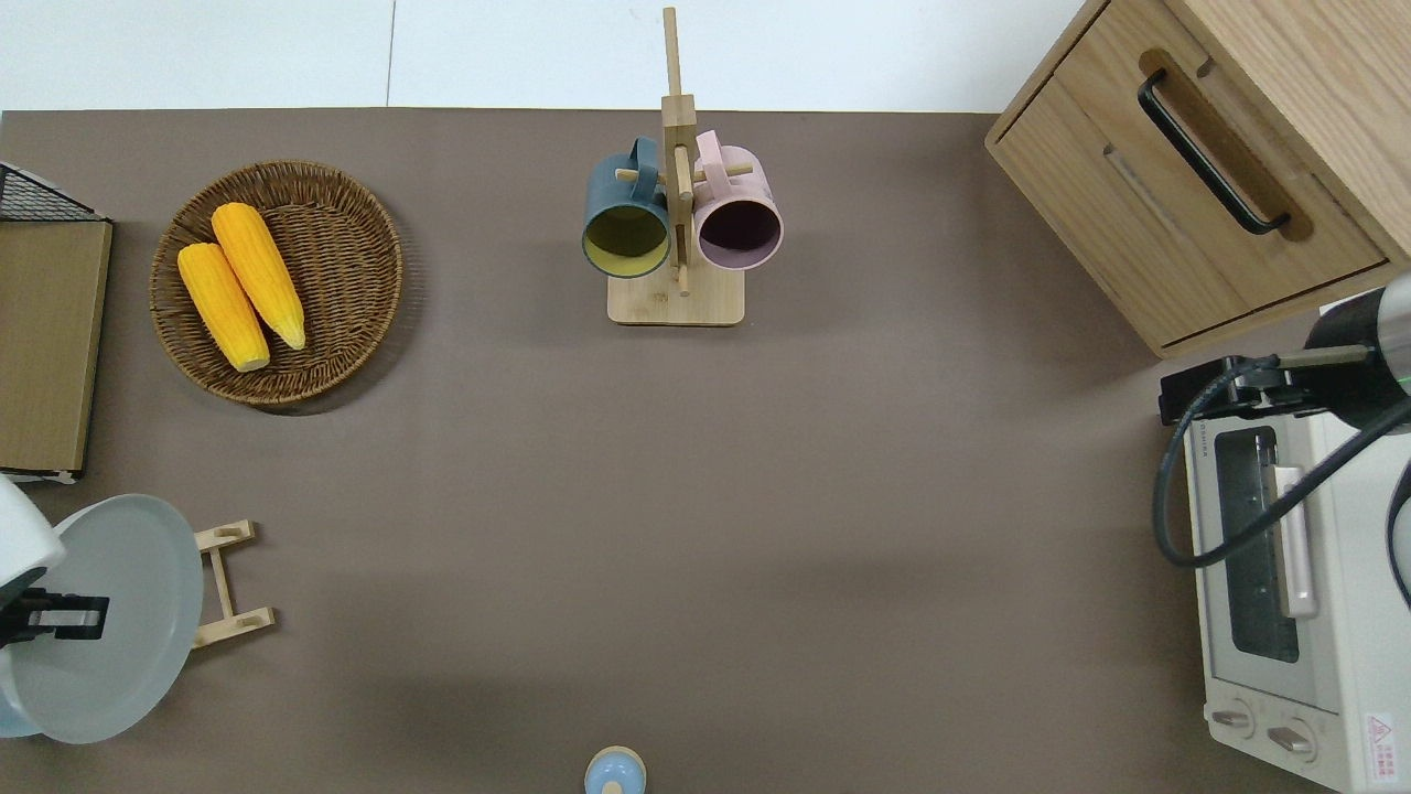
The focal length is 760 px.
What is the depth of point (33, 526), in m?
0.382
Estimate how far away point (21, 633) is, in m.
0.432
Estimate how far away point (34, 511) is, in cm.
38.8
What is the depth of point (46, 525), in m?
0.389
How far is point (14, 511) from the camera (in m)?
0.380
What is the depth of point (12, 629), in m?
0.425
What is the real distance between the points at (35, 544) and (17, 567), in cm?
1.2
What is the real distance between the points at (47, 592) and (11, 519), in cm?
14.7
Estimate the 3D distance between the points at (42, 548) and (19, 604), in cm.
8.7
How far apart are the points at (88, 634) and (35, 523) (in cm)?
12.4
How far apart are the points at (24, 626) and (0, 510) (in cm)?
10.1
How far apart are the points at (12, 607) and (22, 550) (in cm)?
8.2
